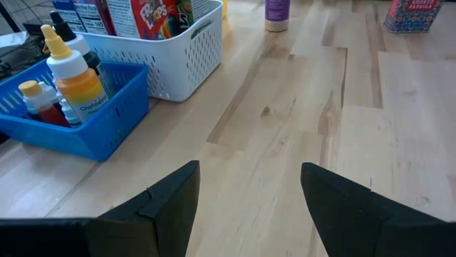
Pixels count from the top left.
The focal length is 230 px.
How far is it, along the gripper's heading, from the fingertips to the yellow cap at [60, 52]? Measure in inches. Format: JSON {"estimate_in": 4.2}
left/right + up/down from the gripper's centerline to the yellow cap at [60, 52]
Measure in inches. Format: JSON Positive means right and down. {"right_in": -6.0, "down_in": -2.0}
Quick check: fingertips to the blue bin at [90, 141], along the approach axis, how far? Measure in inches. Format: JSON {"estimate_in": 3.7}
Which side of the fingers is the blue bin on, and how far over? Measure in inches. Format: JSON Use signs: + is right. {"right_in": -5.4}
